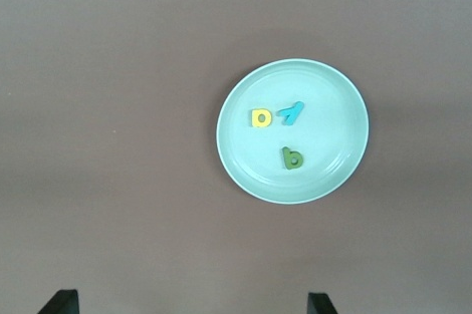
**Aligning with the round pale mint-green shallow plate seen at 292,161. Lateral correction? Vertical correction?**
0.11m right / 0.02m up

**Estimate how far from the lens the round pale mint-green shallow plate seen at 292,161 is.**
0.53m

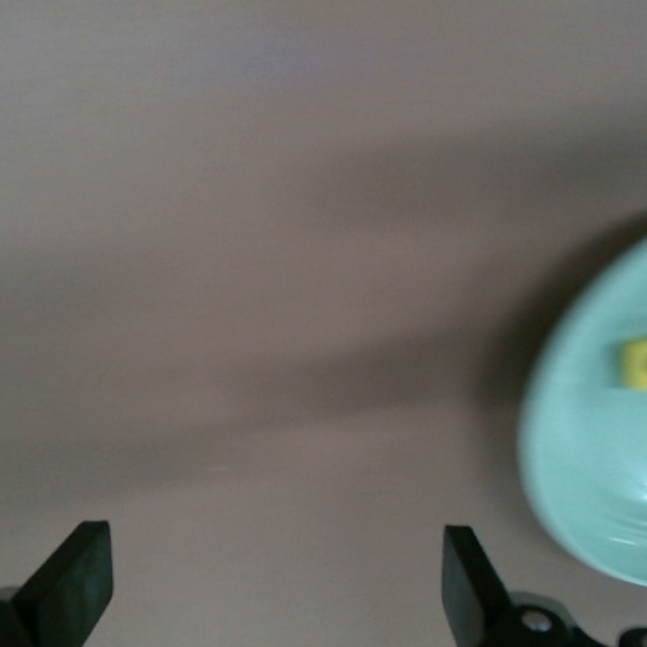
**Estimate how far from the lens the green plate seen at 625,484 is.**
0.27m

